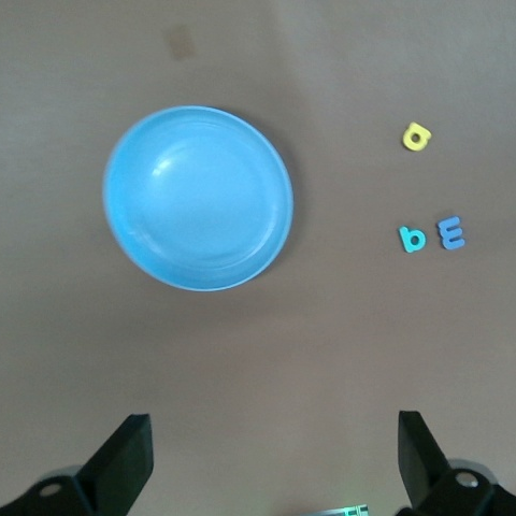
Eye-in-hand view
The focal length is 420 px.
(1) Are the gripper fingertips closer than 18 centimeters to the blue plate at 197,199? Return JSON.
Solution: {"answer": false}
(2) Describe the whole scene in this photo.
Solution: A round blue plate sits on a plain grey-brown surface, with small yellow, teal and blue letter shapes to its right. Two dark gripper fingers reach in from the bottom corners, and part of a green and white object shows at the bottom edge.
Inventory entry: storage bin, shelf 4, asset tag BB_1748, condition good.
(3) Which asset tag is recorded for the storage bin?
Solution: BB_1748
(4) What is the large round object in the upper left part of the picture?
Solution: It is a blue plate.
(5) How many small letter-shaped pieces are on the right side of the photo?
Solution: Three letter pieces
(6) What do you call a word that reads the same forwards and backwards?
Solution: A palindrome
